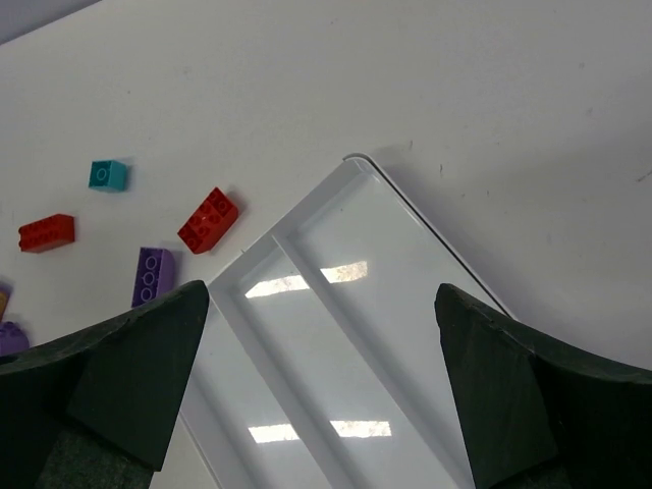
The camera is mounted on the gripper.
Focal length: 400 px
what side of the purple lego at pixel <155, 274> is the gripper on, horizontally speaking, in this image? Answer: right
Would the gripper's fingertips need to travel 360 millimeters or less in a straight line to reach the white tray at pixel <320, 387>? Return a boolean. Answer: true
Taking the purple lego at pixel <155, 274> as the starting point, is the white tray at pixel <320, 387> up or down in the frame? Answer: down
